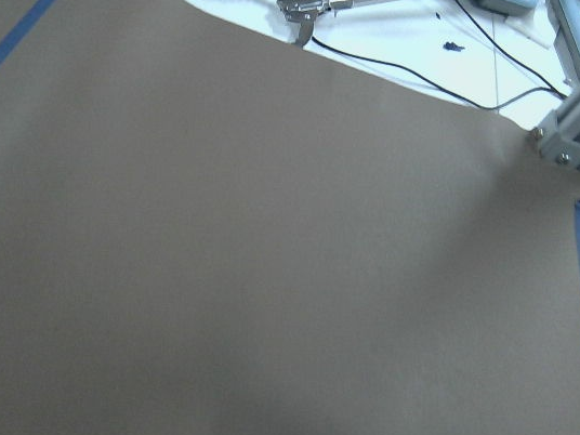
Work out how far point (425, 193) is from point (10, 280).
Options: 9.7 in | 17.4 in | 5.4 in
9.7 in
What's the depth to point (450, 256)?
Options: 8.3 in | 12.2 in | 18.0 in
12.2 in
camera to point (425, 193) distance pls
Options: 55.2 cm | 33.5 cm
33.5 cm
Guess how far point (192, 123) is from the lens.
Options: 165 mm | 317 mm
317 mm
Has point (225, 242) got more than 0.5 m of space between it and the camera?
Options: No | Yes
No
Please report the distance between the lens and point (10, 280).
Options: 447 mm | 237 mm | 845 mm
237 mm
